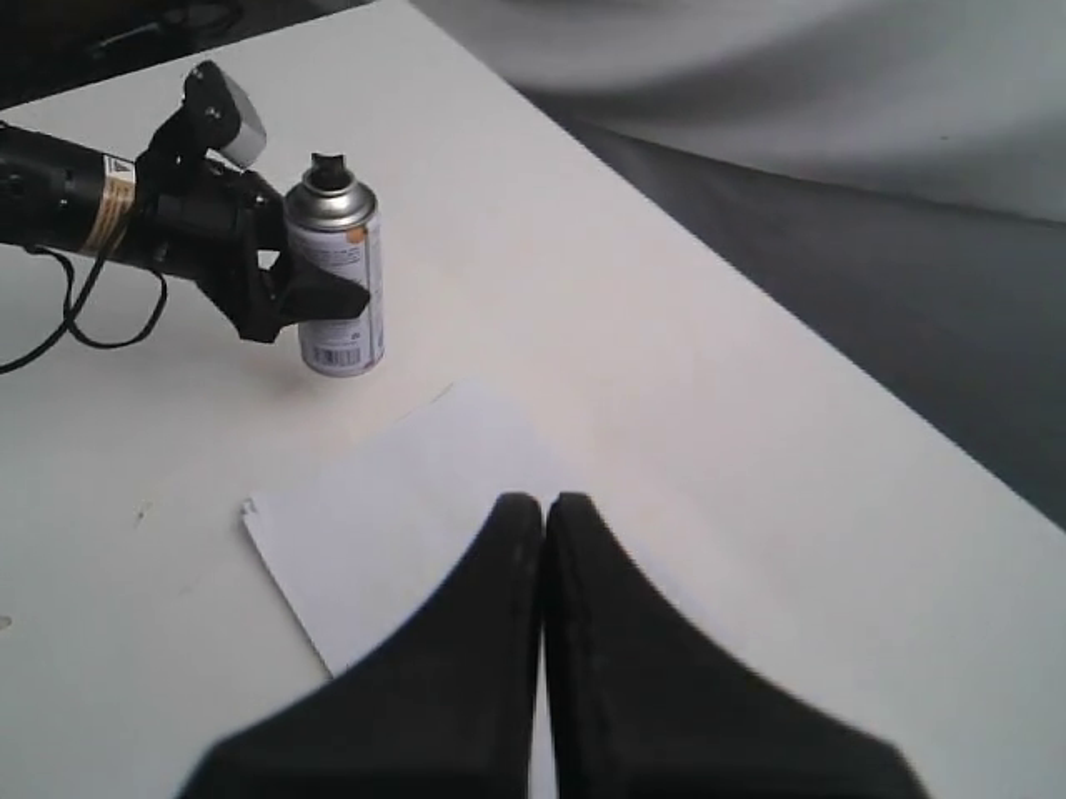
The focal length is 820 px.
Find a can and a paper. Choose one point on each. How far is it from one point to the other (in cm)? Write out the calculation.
Can: at (330, 208), depth ≈ 57.3 cm
Paper: at (357, 545), depth ≈ 61.0 cm
Offset in the image plane ≈ 24.3 cm
Depth offset = 61.0 - 57.3 = 3.7 cm
Straight-line distance = sqrt(offset in the image plane^2 + depth offset^2) = sqrt(24.3^2 + 3.7^2) = 24.6 cm
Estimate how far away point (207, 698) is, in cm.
53.6
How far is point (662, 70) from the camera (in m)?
1.148
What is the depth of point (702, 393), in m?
0.725
